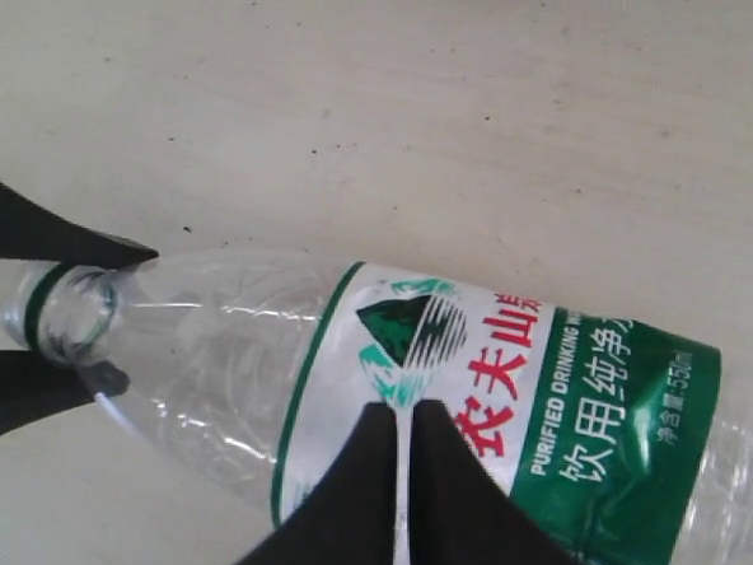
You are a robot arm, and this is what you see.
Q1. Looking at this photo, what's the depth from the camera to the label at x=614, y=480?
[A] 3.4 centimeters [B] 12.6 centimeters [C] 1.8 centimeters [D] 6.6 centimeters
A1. [B]

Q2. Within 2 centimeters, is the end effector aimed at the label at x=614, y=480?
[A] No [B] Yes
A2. [A]

